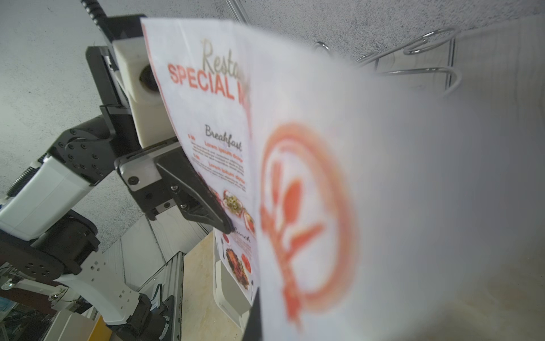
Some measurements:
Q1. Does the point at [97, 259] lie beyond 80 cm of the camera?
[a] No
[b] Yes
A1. [a]

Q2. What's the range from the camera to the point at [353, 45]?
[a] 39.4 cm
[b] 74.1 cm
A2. [a]

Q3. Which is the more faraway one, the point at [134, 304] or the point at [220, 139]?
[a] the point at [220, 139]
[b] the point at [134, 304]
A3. [b]

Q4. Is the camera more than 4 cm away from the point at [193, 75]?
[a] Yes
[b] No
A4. [a]

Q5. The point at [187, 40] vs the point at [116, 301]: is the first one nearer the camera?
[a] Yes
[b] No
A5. [a]

